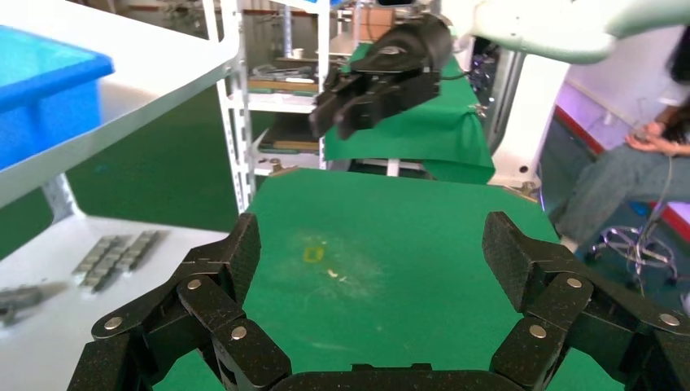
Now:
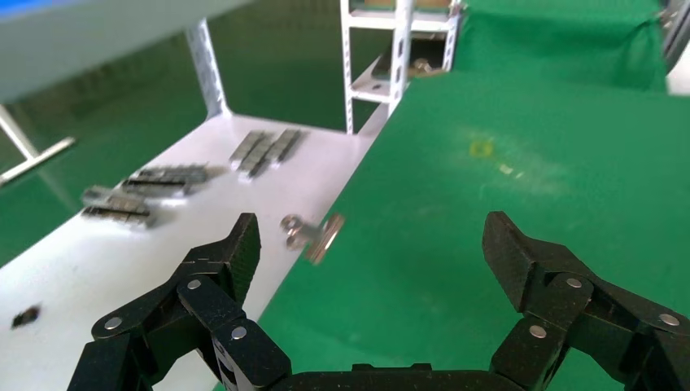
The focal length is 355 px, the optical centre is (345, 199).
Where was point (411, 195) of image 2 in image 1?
hidden
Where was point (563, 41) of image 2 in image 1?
[411, 125]
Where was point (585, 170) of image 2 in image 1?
[398, 267]
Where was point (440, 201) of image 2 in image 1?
[268, 317]
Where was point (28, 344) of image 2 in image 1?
out of view
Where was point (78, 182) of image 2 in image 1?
out of view
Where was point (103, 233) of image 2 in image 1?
out of view
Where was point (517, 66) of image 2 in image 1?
[378, 145]
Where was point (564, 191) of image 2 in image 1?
[378, 292]
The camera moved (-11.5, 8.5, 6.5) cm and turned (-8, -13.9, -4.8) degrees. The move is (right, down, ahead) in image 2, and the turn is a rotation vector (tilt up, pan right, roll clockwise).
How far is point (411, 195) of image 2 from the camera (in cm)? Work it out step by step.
Match in image 1: hidden, so can't triangulate
Depth: about 45.9 cm
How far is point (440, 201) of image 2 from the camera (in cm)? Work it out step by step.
Match in image 1: (268, 317)
Lens distortion: small
Corrected for the turn = (268, 317) rotated by (8, 13.9, 4.8) degrees = (349, 259)
Shift in x = 349 - 440 = -91 px
Pixels from centre = 349 - 345 = 4 px
Depth = (focal length * move right - pixels from centre * move ahead) / shift = (355 * (-11.5) - 4 * 6.5) / (-91) = (-4082.5 - 26) / (-91) = -4108.5 / (-91) = 45.1 cm
